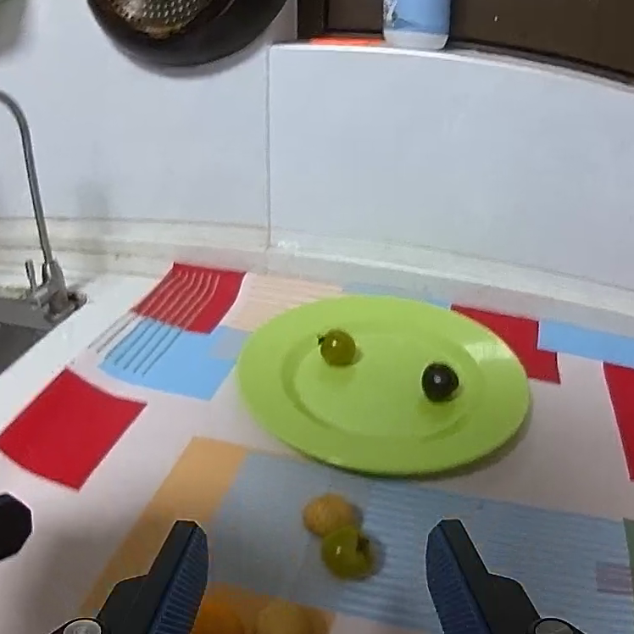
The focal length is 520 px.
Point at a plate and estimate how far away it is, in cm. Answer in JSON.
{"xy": [363, 414], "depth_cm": 36.7}
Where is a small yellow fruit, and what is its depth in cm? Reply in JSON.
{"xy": [283, 629], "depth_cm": 21.9}
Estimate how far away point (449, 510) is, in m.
0.30
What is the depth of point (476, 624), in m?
0.08
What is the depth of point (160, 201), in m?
0.52
